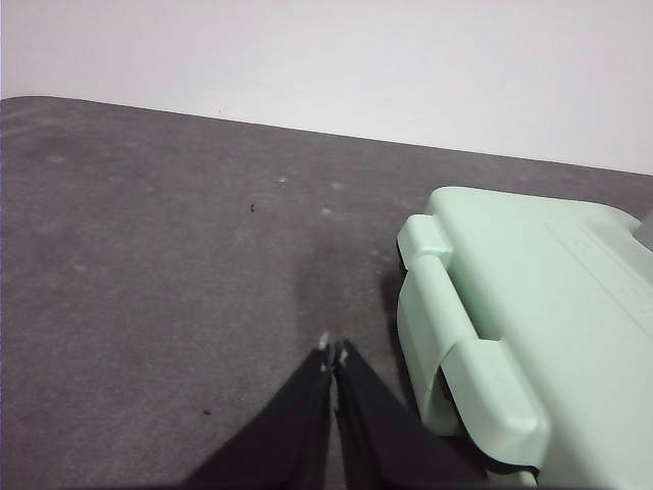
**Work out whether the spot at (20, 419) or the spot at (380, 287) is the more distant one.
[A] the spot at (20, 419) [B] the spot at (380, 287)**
[B] the spot at (380, 287)

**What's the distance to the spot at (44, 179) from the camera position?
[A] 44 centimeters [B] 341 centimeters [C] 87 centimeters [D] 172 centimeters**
[A] 44 centimeters

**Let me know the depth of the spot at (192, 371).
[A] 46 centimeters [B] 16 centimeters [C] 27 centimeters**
[C] 27 centimeters

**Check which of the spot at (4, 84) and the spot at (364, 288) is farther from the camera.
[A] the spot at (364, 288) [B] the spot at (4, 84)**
[B] the spot at (4, 84)

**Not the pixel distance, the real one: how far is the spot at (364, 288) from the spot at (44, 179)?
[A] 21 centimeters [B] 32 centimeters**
[B] 32 centimeters

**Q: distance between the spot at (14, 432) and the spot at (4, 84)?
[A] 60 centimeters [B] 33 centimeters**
[A] 60 centimeters

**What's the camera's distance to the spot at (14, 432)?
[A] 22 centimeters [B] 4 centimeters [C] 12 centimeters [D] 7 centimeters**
[A] 22 centimeters

